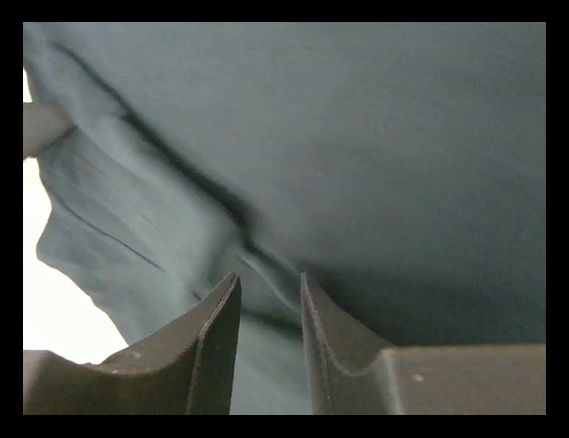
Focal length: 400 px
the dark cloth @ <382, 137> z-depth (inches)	4.7
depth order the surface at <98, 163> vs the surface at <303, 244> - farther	surface at <98, 163>
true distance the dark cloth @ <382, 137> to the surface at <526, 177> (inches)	1.6
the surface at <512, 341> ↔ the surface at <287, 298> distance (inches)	3.3
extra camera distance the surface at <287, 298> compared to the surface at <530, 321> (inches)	2.4
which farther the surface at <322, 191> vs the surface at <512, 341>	surface at <322, 191>
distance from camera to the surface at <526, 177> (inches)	3.7
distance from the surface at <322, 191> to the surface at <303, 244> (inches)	0.9
